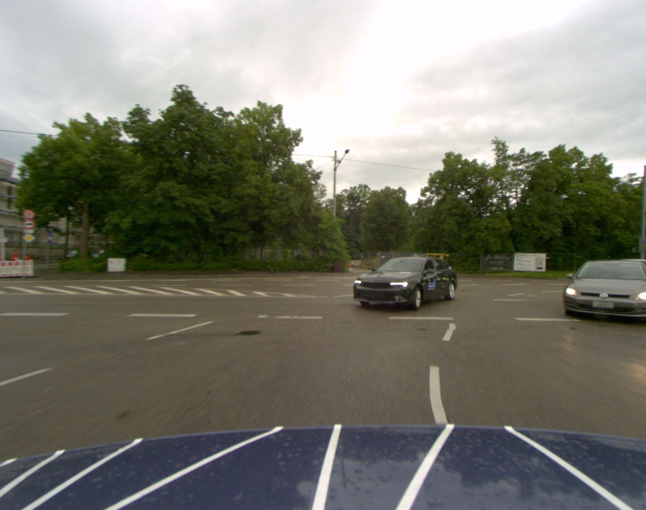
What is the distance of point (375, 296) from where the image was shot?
9.33 m

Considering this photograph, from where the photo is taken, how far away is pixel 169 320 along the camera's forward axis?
7.97m

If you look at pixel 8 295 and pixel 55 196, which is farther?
pixel 55 196

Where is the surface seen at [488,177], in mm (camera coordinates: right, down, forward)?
(15770, -7333, 30912)

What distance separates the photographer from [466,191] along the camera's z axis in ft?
116

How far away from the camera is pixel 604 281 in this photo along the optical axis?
25.8 ft

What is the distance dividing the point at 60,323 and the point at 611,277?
14229mm

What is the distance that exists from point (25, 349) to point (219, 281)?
569 inches

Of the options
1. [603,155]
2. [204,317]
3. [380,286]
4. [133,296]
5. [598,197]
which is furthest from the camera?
[603,155]

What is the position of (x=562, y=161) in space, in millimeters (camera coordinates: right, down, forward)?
(23976, -9332, 32157)

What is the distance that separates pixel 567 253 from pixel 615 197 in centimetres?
635

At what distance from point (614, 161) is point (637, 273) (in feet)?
119

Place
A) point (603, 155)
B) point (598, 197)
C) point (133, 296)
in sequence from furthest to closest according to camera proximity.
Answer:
1. point (603, 155)
2. point (598, 197)
3. point (133, 296)

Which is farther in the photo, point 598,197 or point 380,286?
point 598,197

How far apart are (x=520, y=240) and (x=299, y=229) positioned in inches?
828

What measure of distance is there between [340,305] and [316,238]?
19.3m

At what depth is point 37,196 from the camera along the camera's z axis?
27.5 meters

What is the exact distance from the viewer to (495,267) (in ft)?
100

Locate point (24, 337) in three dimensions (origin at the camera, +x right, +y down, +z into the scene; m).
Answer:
(-5.67, 1.58, 6.59)

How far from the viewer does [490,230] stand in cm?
2885

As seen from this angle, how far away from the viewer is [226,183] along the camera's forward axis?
26408mm

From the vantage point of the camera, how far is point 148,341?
6264mm

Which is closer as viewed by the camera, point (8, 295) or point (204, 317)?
point (204, 317)
